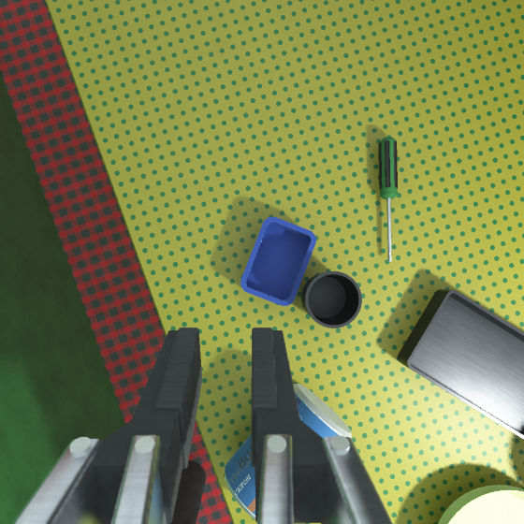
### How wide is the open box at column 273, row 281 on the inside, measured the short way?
About 1.9 inches

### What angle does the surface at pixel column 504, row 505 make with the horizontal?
About 0 deg

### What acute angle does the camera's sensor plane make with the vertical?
About 88 deg

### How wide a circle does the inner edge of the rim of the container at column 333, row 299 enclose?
About 1.9 inches

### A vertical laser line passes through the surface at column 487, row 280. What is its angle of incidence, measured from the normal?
About 0 deg

